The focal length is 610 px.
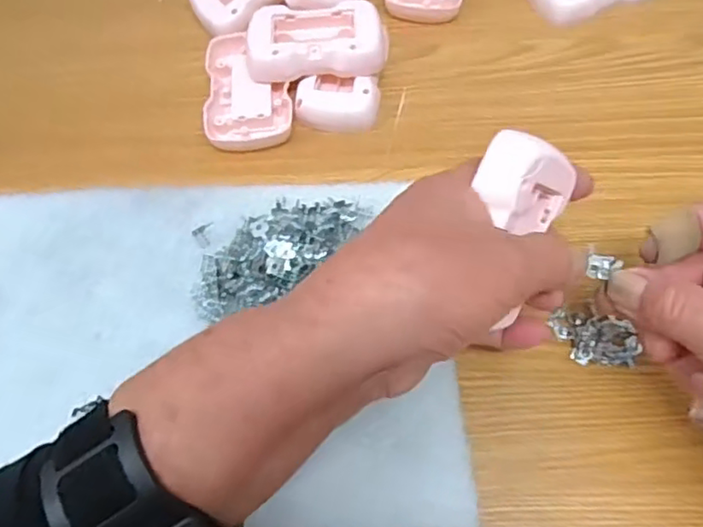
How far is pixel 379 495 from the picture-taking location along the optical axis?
0.961 feet

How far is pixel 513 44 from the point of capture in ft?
1.353

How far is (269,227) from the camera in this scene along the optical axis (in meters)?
0.335

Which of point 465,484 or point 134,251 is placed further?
point 134,251

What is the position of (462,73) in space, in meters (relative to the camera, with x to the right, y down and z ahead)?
(0.074, -0.128, 0.405)

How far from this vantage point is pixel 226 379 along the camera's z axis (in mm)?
197

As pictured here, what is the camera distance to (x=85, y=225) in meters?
0.361

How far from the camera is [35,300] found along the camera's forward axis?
346 millimetres

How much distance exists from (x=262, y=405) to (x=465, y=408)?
139 mm

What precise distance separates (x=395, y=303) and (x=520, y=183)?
78 millimetres

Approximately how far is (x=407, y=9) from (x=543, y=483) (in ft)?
1.025

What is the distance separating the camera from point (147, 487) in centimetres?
19.3

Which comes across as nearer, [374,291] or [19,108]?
[374,291]

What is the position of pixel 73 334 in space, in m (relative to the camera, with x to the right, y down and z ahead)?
(-0.150, 0.038, 0.335)

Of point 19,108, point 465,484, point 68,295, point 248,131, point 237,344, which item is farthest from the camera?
point 19,108

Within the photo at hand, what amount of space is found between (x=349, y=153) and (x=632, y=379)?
0.665 feet

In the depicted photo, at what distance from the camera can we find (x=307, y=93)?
0.383m

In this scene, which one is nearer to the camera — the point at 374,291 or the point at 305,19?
the point at 374,291

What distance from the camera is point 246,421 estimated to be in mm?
194

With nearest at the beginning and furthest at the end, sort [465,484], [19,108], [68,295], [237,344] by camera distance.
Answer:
[237,344], [465,484], [68,295], [19,108]

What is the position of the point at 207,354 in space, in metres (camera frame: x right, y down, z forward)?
(-0.047, 0.030, 0.203)

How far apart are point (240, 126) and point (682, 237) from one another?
0.253m

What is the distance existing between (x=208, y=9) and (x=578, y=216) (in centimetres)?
28.3
